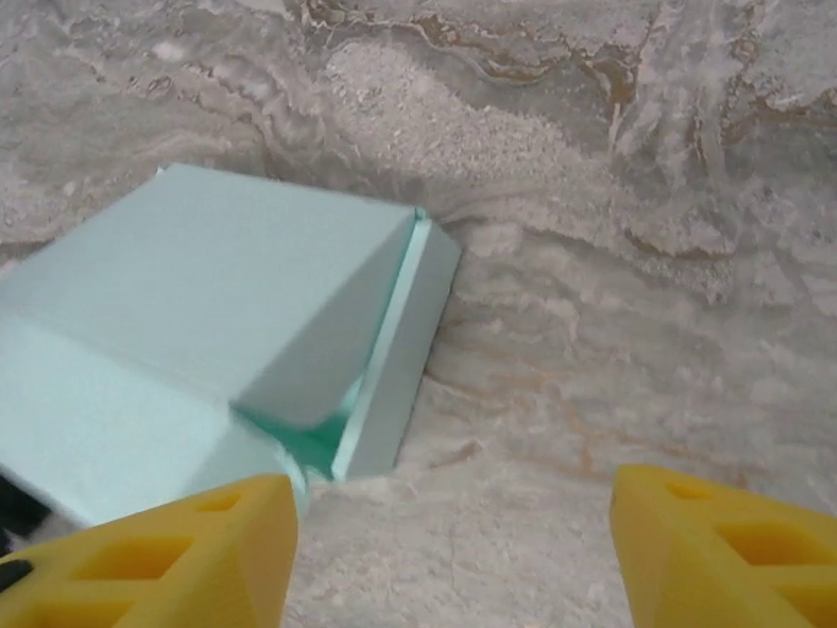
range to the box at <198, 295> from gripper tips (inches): 5.3
